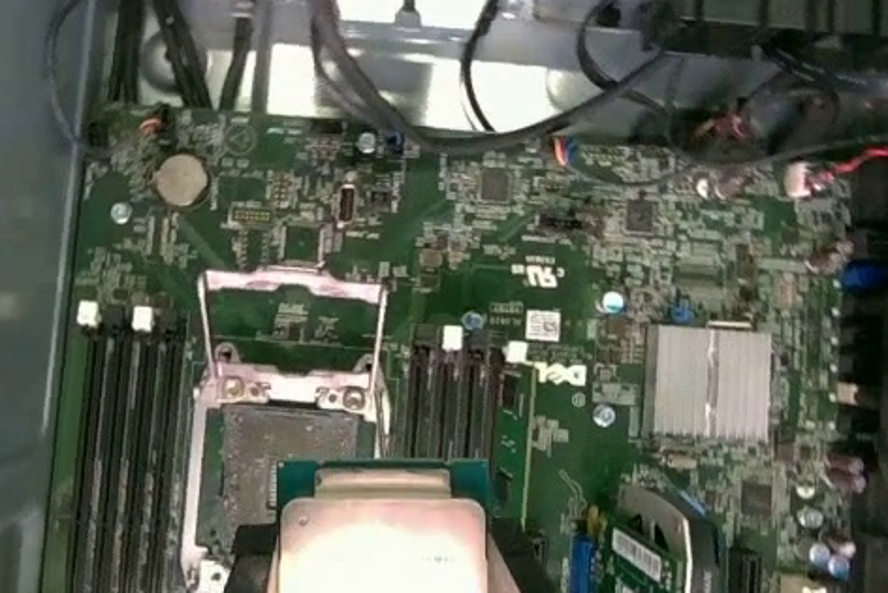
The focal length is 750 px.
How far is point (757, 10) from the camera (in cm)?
22.3
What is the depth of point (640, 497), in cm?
25.0
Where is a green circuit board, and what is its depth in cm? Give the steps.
Location: (555, 266)
Edges: (66, 362), (834, 418)
Apparent size = sqrt((834 - 66)^2 + (418 - 362)^2) = 770 px
Real size: about 29.9 cm
Depth = focal length * real size / apparent size = 750 * 29.9 / 770 = 29.1 cm
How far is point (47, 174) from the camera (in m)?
0.268
